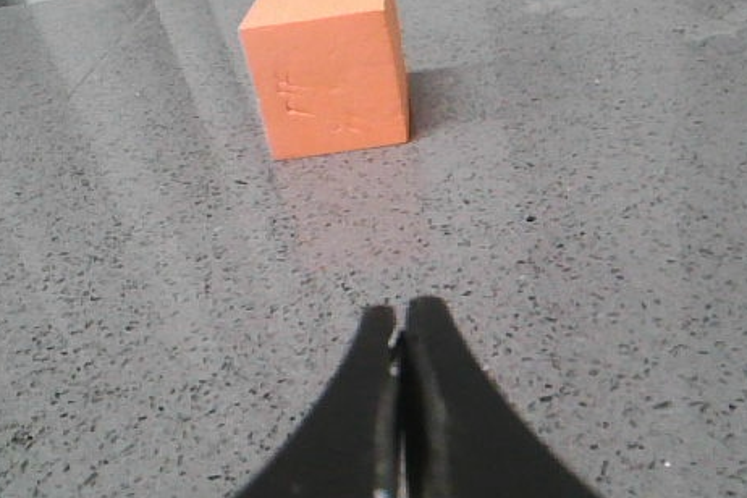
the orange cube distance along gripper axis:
8.5in.
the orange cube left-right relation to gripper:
Left.
